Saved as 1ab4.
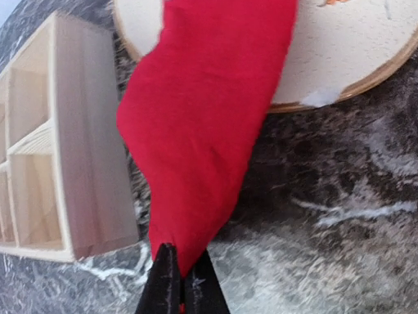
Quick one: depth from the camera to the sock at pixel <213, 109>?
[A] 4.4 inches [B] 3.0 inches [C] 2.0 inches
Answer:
[A]
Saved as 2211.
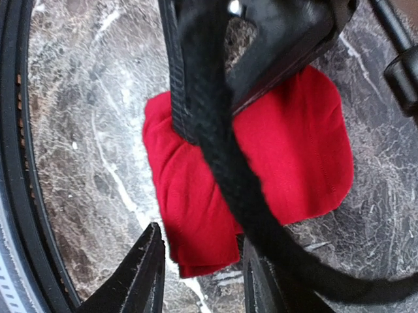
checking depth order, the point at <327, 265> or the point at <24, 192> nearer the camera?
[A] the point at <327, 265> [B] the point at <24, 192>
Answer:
[A]
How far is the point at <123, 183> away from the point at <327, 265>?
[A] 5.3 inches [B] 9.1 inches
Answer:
[A]
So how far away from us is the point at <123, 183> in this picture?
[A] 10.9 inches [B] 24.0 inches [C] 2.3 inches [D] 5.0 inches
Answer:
[D]
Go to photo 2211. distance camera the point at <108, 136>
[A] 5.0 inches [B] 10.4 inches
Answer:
[A]
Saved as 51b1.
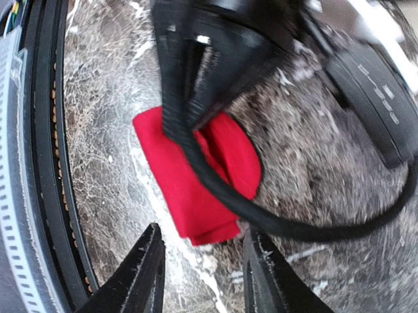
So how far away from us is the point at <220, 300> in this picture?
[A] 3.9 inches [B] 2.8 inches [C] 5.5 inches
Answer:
[C]
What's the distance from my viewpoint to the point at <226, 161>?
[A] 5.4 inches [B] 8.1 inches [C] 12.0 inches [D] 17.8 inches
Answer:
[A]
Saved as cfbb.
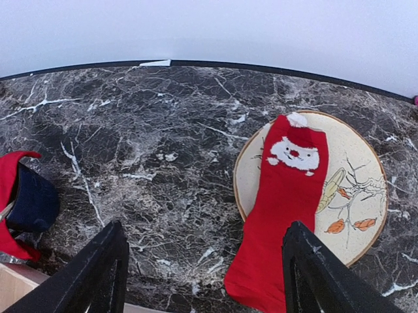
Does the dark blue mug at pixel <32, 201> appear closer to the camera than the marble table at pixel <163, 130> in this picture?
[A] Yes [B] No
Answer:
[A]
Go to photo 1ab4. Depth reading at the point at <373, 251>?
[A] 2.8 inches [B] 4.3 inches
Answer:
[B]
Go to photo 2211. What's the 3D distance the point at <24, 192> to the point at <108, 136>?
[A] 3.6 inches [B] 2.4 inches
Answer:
[A]
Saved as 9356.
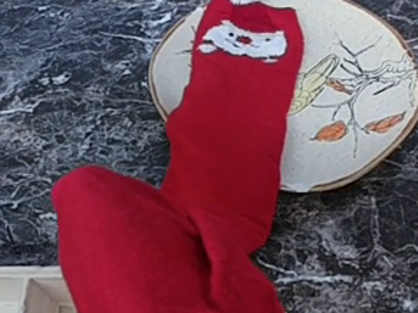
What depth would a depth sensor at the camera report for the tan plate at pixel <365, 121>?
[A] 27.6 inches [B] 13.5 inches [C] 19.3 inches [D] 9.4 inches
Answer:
[B]
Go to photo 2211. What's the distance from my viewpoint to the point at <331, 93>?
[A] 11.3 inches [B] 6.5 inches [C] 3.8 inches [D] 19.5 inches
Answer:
[C]
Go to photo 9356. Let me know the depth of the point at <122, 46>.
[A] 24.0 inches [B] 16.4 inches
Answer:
[B]
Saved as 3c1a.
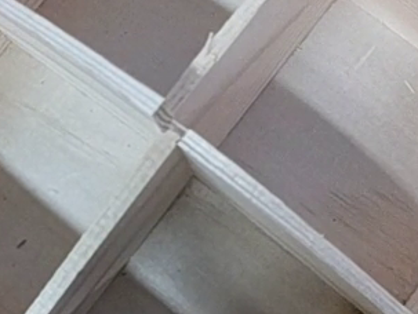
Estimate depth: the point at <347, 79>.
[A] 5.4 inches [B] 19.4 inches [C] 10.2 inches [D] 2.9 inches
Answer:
[A]
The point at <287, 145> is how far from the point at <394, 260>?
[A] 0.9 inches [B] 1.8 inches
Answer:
[B]
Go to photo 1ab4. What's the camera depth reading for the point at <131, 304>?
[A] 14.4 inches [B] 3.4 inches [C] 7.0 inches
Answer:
[C]
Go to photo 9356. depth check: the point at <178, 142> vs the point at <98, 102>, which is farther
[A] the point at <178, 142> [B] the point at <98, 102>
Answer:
[B]
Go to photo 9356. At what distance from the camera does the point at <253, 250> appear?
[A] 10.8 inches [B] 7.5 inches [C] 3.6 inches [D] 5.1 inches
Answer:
[A]
